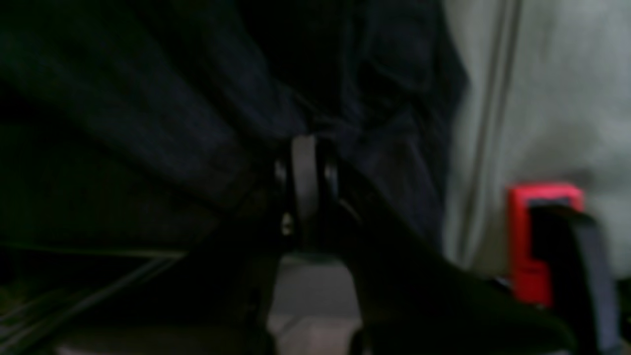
How far off is pixel (441, 54) from whoever took this picture? Use centimeters. Use a full sentence.
The estimated depth of pixel (441, 54) from the camera is 12.2 centimetres.
Can you estimate how far pixel (441, 54) is from pixel (596, 335)? Use centimeters. Use a full sentence.
The Euclidean distance from pixel (596, 335) to pixel (441, 54) measures 12.6 centimetres.
From this vantage point, how far off is pixel (379, 124)? Use centimeters. Use a full sentence.
Pixel (379, 124) has a depth from the camera of 11.7 centimetres.
Compare the depth of pixel (84, 236) and pixel (599, 226). Which is farther? Use a full sentence.
Ranking pixel (84, 236) and pixel (599, 226) by depth, the farther comes out as pixel (84, 236).
Tell me the distance between the camera and pixel (516, 136). Use centimeters. Use a full sentence.
The depth of pixel (516, 136) is 12.5 centimetres.
What's the z-distance of pixel (585, 192) from the camera? Use centimeters. Use a full sentence.
The distance from the camera to pixel (585, 192) is 12.4 centimetres.
